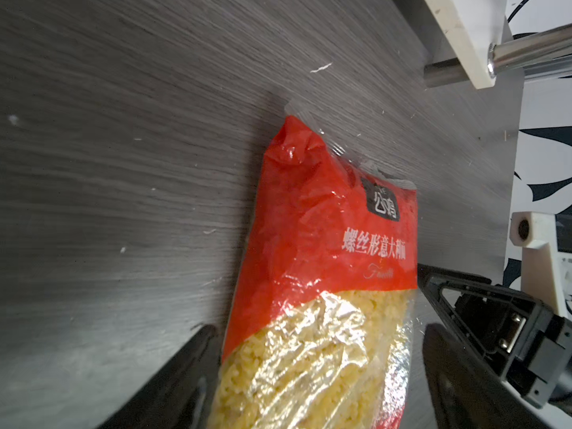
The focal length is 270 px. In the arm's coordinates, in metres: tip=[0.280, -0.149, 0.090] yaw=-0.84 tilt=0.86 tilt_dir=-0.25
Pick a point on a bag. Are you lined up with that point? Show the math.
Bag: pixel (316, 345)
Where the gripper would land if it went straight down: (241, 295)
Gap right in the picture ≈ 0.038 m
Gap up in the picture ≈ -0.033 m
Picture right, in the arm's axes = (cos(yaw), sin(yaw)) = (cos(-0.84), sin(-0.84)) = (0.667, -0.745)
Picture up, in the arm's axes = (-sin(yaw), cos(yaw)) = (0.745, 0.667)
Move = gap right × picture right + gap up × picture up = 0.038 × (0.667, -0.745) + (-0.033) × (0.745, 0.667) = (0.001, -0.050) m
Goal = tip + move = (0.280, -0.149) + (0.001, -0.050) = (0.281, -0.199) m
Length of the move = √(0.001² + (-0.050)²) = 0.050 m
Lined up (within 0.02 m)? 0.050 ≥ 0.02, so no
